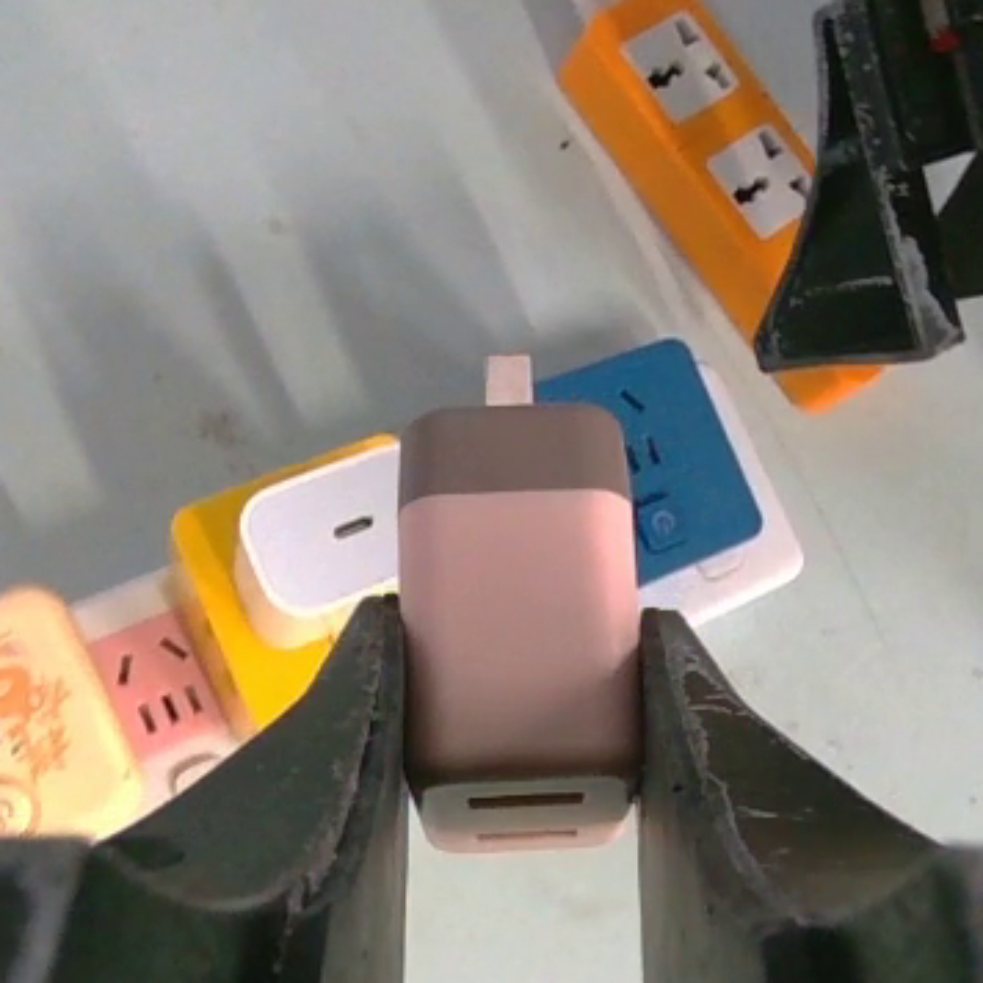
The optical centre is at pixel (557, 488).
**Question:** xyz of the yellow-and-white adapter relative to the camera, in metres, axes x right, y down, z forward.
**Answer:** (-0.050, 0.012, 0.235)

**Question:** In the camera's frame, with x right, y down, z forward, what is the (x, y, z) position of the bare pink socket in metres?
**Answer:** (-0.106, 0.053, 0.316)

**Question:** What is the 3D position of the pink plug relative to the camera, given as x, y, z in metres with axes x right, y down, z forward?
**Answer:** (-0.004, 0.009, 0.130)

